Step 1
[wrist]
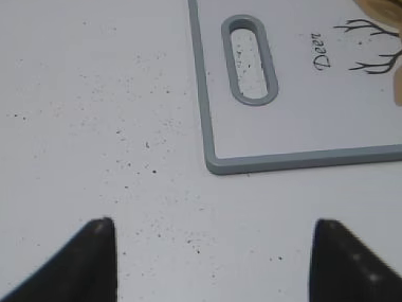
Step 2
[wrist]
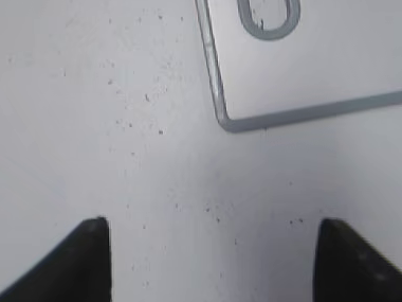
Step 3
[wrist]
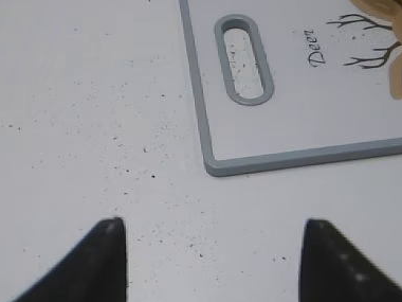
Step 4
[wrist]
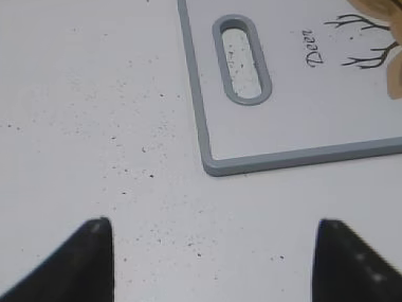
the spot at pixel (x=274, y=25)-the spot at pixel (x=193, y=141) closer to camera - the spot at pixel (x=193, y=141)
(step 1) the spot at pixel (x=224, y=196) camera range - 0.385 m
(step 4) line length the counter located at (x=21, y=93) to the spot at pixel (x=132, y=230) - 0.169 m
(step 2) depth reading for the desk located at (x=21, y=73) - 0.370 m
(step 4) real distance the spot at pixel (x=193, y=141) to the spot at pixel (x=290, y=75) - 0.104 m
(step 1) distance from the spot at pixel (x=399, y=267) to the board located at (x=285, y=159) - 0.106 m
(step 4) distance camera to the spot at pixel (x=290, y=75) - 0.441 m
